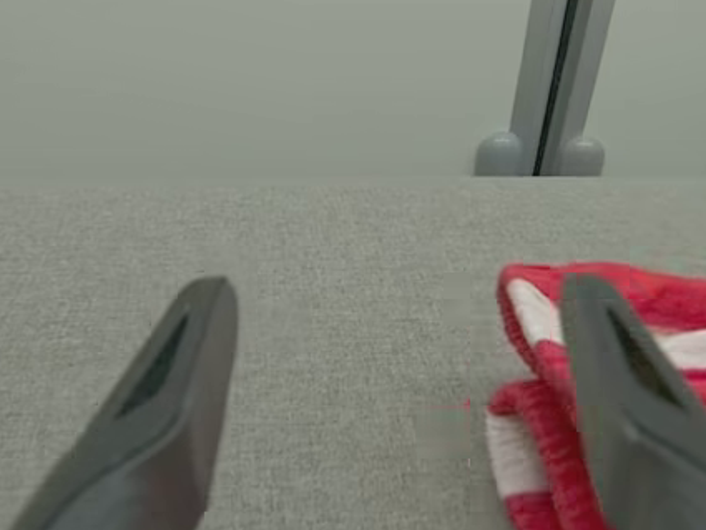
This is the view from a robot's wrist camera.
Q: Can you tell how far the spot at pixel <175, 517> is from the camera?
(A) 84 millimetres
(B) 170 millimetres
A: A
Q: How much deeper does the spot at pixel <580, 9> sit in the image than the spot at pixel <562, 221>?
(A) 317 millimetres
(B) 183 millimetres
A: A
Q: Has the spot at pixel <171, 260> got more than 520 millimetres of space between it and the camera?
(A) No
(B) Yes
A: A
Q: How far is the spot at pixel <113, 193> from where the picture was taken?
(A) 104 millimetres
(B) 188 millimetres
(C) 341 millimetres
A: C
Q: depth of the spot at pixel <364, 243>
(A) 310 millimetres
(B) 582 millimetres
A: A
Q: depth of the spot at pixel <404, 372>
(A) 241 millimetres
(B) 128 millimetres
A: A
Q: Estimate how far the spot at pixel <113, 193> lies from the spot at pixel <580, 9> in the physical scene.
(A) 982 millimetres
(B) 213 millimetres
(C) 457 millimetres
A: C
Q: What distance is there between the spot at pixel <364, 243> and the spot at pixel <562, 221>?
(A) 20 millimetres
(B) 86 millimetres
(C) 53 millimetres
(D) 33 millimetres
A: B
